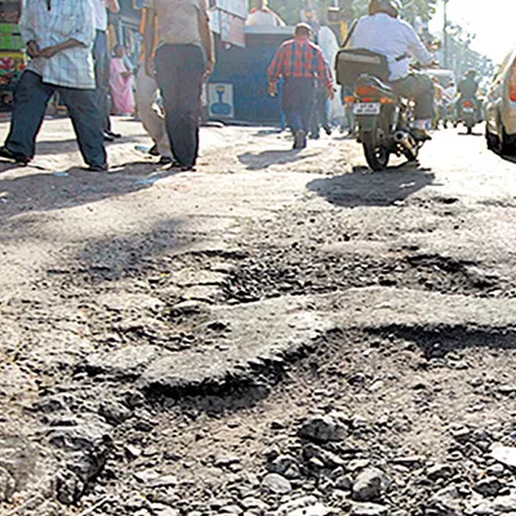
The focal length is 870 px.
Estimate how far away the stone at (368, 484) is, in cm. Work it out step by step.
Edge pixels: (352, 484), (389, 484)
Real span ≈ 8.0 cm
Span in pixels = 389 - 352 = 37 px
Depth = focal length * real span / span in pixels = 870 * 8.0 / 37 = 188.1 cm
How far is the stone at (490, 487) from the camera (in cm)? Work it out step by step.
Edge pixels: (472, 486), (504, 486)
Real span ≈ 6.7 cm
Span in pixels = 504 - 472 = 32 px
Depth = focal length * real span / span in pixels = 870 * 6.7 / 32 = 182.2 cm
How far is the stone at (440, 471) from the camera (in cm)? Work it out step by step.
Edge pixels: (425, 474), (454, 468)
Real span ≈ 6.6 cm
Span in pixels = sqrt((454 - 425)^2 + (474 - 468)^2) = 30 px
Depth = focal length * real span / span in pixels = 870 * 6.6 / 30 = 191.4 cm
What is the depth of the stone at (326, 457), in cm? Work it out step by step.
Edge pixels: (302, 447), (343, 466)
Real span ≈ 10.2 cm
Span in pixels = sqrt((343 - 302)^2 + (466 - 447)^2) = 45 px
Depth = focal length * real span / span in pixels = 870 * 10.2 / 45 = 197.2 cm
